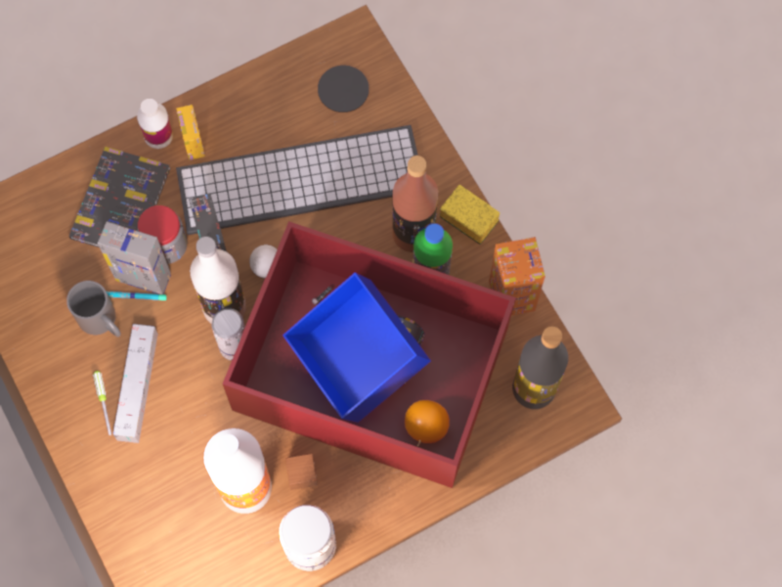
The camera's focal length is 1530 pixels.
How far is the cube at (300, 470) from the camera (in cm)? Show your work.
True size ≈ 5.2 cm
Endpoints: (298, 456), (303, 487)
Size in pixels = √((303 - 298)² + (487 - 456)²) = 31 px
Depth = focal length · true size / size in pixels = 1530 · 5.2 / 31 = 256.6 cm
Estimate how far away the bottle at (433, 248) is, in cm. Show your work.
True size ≈ 6.2 cm
Endpoints: (415, 246), (451, 250)
Size in pixels = √((451 - 415)² + (250 - 246)²) = 36 px
Depth = focal length · true size / size in pixels = 1530 · 6.2 / 36 = 263.5 cm
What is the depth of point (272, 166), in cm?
276.1
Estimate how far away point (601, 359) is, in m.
3.458
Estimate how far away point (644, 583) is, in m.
3.294
